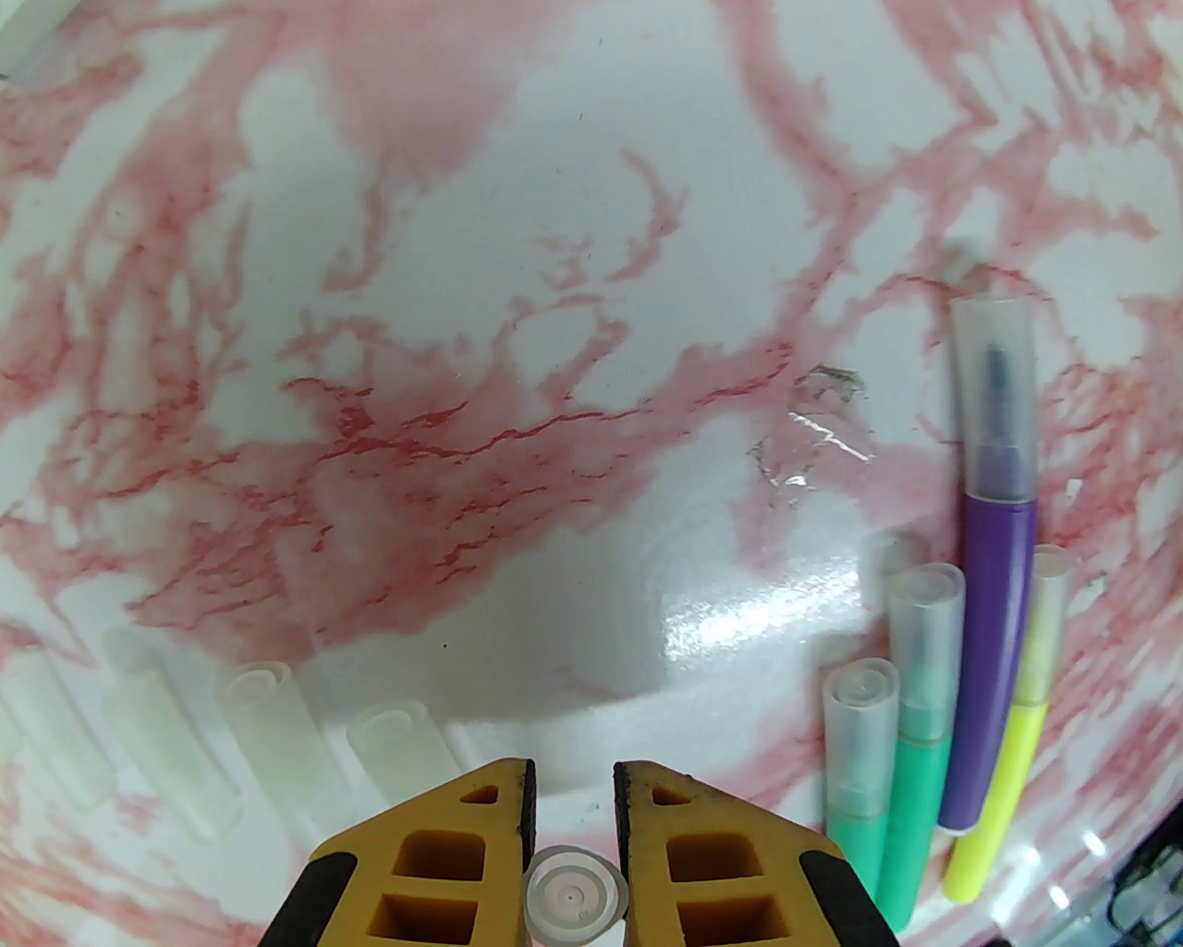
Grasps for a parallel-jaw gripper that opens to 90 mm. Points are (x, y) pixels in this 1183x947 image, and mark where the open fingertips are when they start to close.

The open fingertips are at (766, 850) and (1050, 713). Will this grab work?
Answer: Yes

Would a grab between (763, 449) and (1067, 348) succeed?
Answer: No

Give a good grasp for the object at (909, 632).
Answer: [[781, 823], [1059, 659]]

